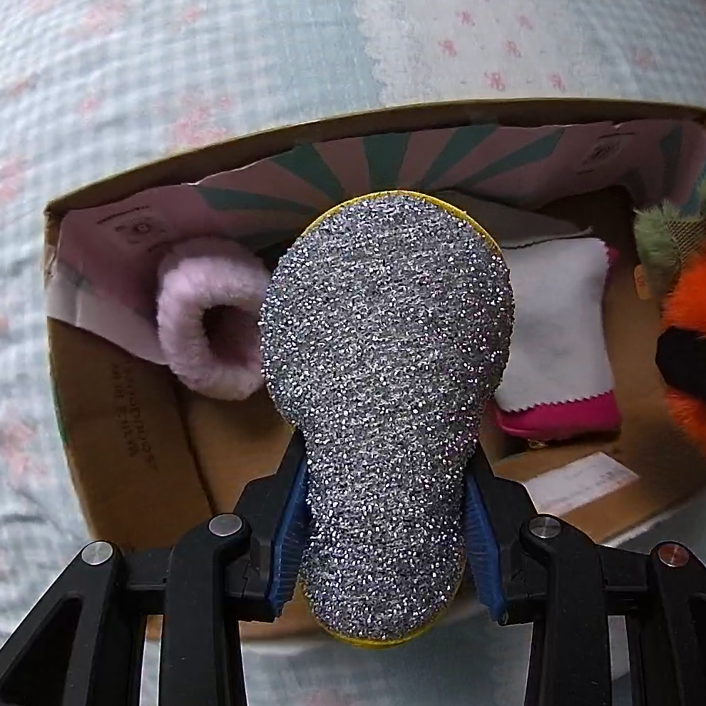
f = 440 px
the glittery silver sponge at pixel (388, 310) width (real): 4.9cm
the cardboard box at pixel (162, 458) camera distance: 18.1cm
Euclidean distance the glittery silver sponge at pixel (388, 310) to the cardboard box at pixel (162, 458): 15.0cm
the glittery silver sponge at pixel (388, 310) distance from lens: 9.6cm
